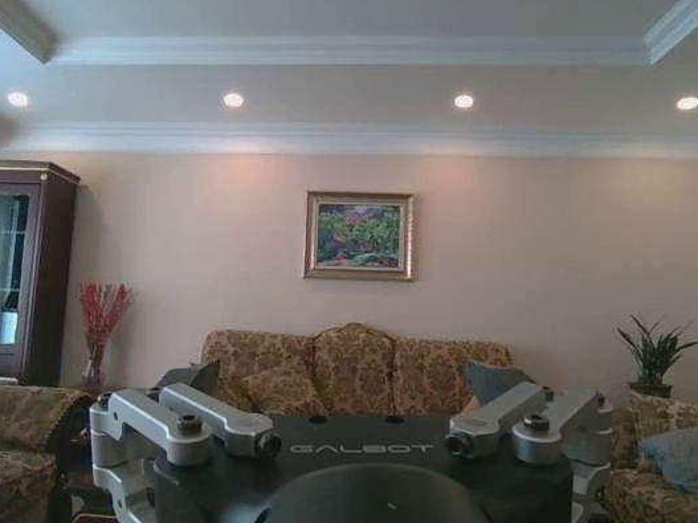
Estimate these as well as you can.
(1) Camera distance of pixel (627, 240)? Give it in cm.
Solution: 386.8 cm
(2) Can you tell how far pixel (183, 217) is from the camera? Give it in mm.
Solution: 3907 mm
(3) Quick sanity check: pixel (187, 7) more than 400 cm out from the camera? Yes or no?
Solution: no
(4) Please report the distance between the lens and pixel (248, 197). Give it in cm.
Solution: 392.4 cm
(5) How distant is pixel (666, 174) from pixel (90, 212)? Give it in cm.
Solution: 436.9 cm
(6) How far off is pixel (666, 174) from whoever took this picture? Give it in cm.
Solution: 393.1 cm
